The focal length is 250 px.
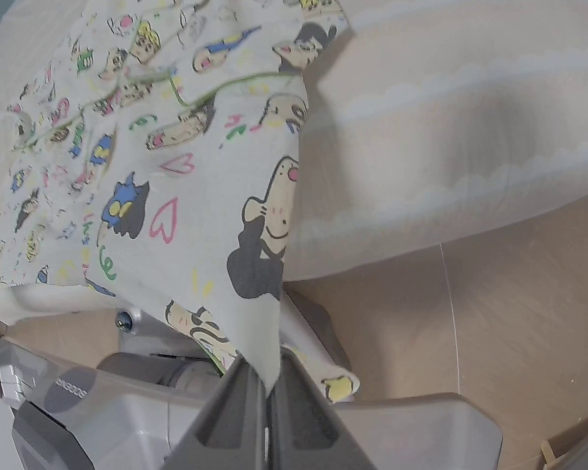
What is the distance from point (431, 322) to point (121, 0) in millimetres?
841

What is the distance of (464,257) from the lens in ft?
1.765

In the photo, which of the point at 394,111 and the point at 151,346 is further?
the point at 151,346

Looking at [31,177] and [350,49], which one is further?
[31,177]

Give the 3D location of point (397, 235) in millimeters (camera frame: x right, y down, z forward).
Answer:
(74, 1, 180)

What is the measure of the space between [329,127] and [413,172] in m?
0.066

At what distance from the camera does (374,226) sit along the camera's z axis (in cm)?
17.7

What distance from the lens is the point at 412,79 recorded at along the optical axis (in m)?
0.159

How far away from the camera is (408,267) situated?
1.870ft

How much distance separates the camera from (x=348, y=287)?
60.4 cm

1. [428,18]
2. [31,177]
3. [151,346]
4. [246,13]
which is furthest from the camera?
[151,346]

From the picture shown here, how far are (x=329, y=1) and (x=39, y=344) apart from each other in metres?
1.897

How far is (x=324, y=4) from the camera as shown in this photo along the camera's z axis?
0.541ft

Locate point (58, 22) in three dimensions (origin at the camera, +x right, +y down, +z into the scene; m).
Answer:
(-0.470, -0.438, 0.278)

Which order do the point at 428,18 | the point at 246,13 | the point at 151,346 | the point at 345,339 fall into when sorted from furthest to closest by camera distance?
the point at 345,339 > the point at 151,346 > the point at 246,13 > the point at 428,18

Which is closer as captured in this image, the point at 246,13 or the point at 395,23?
the point at 395,23

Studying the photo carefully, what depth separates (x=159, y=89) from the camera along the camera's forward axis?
0.574 feet

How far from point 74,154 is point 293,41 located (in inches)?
10.72

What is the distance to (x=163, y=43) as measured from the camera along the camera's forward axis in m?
0.203

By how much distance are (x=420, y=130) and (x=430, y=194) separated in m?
0.044

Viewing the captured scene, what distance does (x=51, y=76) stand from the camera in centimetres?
26.7

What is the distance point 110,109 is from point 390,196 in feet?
0.949

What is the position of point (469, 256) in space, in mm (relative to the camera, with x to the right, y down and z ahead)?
(403, 52, 536)
